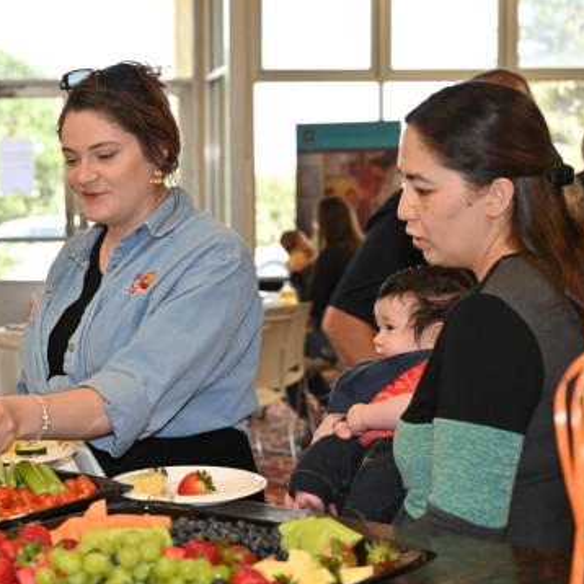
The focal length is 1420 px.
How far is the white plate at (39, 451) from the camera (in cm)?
264.8
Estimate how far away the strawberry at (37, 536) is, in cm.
183.7
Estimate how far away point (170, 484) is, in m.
2.44
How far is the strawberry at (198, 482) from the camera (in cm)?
237.9
